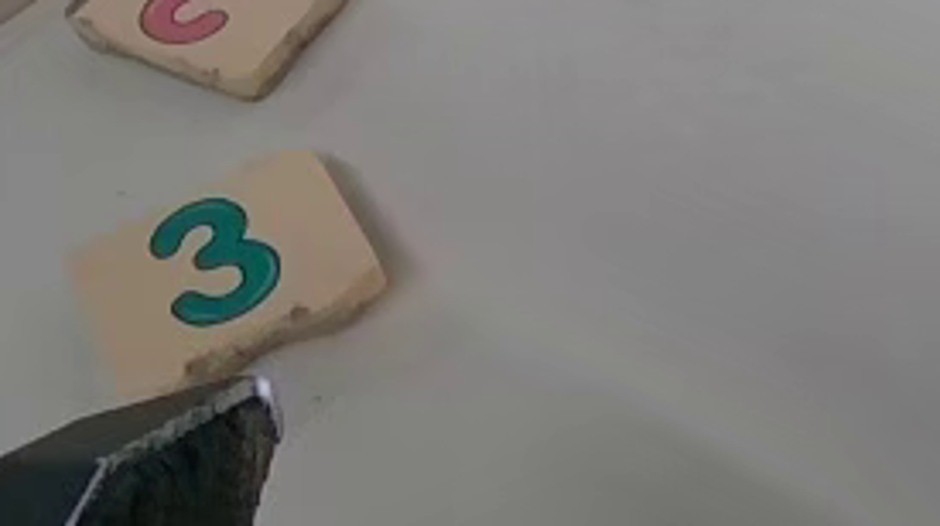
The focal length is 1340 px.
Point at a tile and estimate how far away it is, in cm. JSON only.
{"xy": [261, 257], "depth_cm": 17.1}
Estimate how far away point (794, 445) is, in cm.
15.1
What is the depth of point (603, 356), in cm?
16.1
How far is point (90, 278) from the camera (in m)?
0.174
